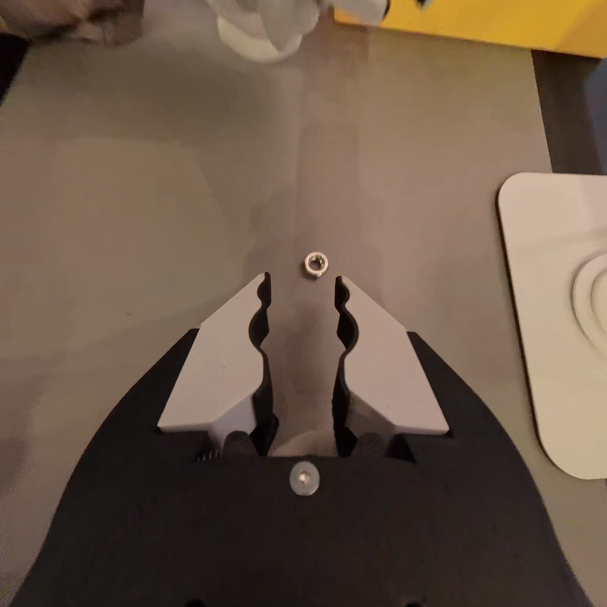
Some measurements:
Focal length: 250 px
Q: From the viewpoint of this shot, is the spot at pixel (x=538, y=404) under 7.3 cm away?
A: no
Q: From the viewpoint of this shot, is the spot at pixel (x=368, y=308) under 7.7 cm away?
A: no
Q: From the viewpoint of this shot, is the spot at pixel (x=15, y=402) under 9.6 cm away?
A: no
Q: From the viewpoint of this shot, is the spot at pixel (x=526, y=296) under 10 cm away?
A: no
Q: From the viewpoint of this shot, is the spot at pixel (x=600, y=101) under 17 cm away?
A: no
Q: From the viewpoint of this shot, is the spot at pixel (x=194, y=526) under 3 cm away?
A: no
